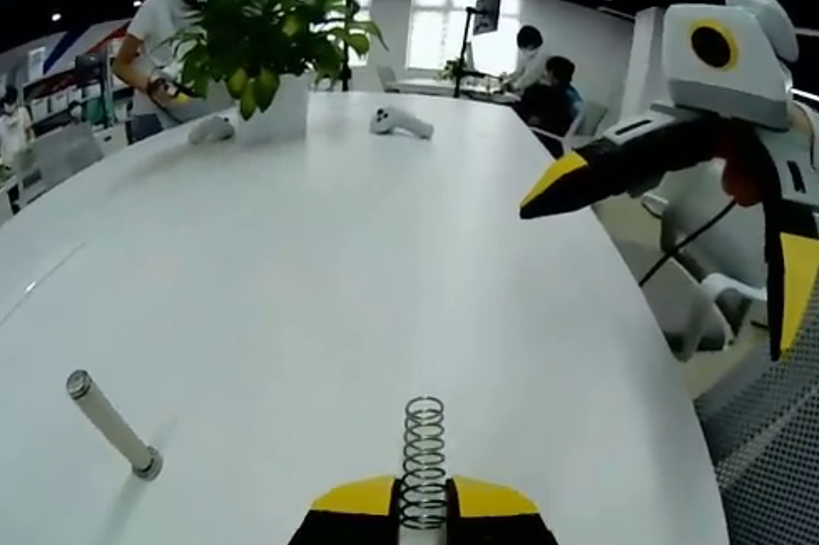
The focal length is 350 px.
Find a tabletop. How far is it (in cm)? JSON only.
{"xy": [405, 233], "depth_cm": 28.7}
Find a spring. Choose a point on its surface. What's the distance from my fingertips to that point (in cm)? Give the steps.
Where the fingertips would meet: pixel (438, 482), depth ≈ 11.6 cm
Spring: pixel (425, 443), depth ≈ 14.3 cm
Ahead = object depth - fingertip depth = 14.3 - 11.6 = 2.7 cm
Right of the fingertips ≈ -0.5 cm
Down from the fingertips ≈ -0.5 cm
Distance = √(ahead² + right² + down²) = √(2.7² + (-0.5)² + (-0.5)²) = 2.8 cm
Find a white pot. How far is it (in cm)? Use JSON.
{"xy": [286, 107], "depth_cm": 52.4}
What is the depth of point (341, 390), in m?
0.160
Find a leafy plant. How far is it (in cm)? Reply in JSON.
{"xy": [263, 44], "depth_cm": 39.4}
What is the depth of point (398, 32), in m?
4.172
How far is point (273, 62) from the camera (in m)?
0.433
